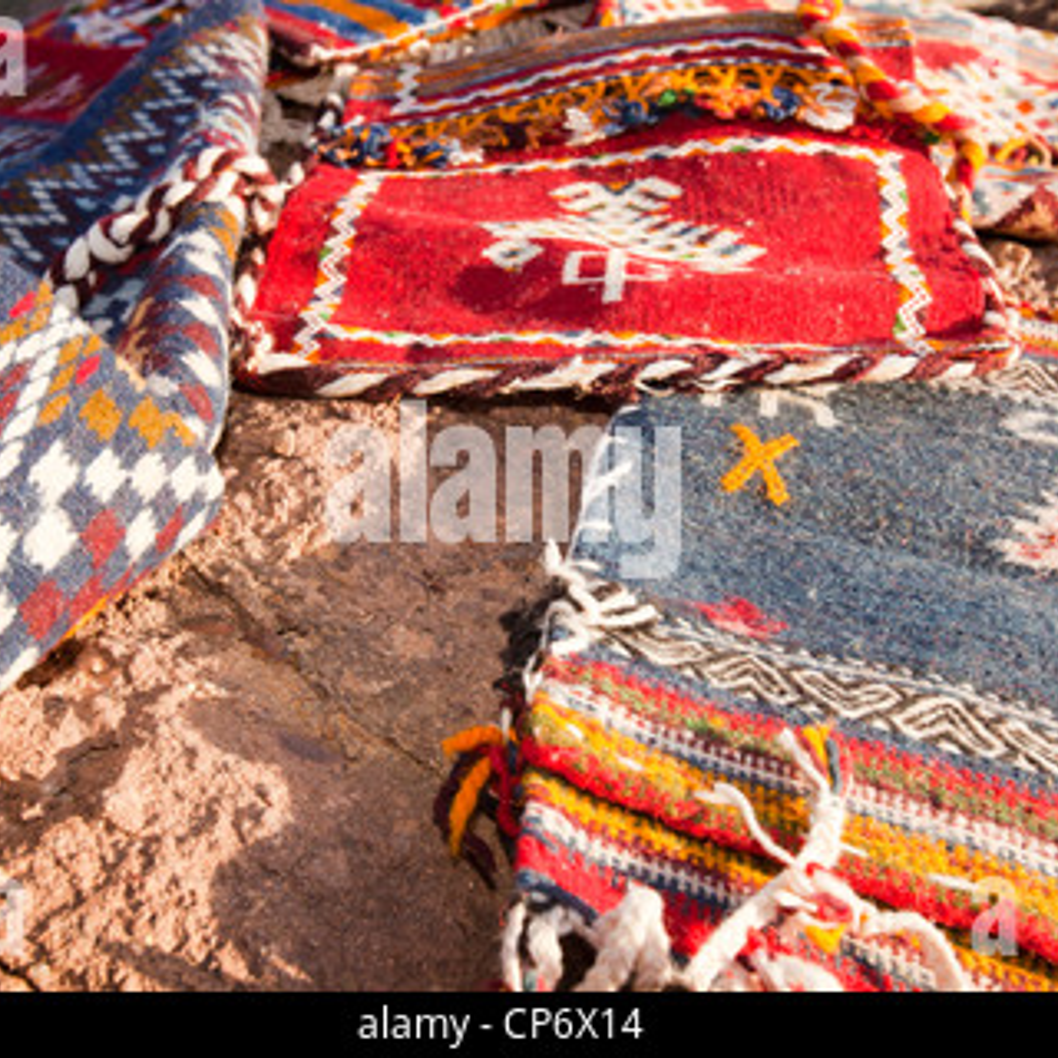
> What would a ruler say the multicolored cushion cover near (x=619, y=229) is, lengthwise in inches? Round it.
13 in
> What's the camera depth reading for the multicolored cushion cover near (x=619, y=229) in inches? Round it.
29 in
